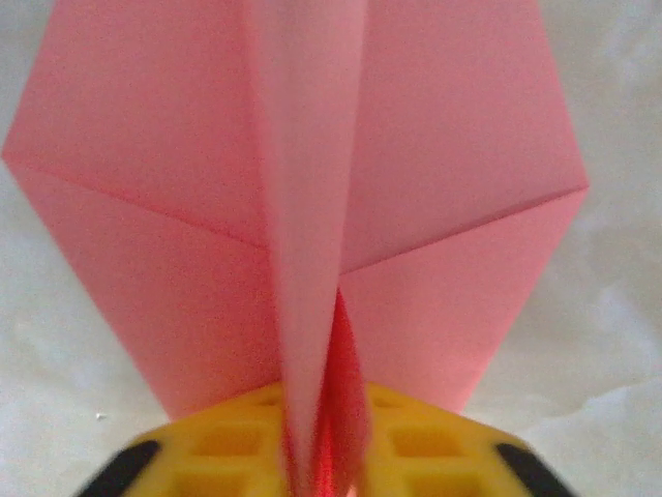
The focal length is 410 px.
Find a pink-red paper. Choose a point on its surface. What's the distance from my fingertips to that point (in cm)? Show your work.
Where the fingertips would meet: pixel (327, 400), depth ≈ 9.4 cm
Pink-red paper: pixel (229, 161), depth ≈ 8.1 cm
Forward = object depth − fingertip depth = 8.1 − 9.4 = -1.3 cm
Right of the fingertips ≈ -2.0 cm
Down from the fingertips ≈ -5.2 cm
Distance = √(forward² + right² + down²) = √((-1.3)² + (-2.0)² + (-5.2)²) = 5.7 cm
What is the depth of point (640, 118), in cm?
8.4
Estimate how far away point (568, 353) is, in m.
0.093
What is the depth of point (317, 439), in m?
0.079
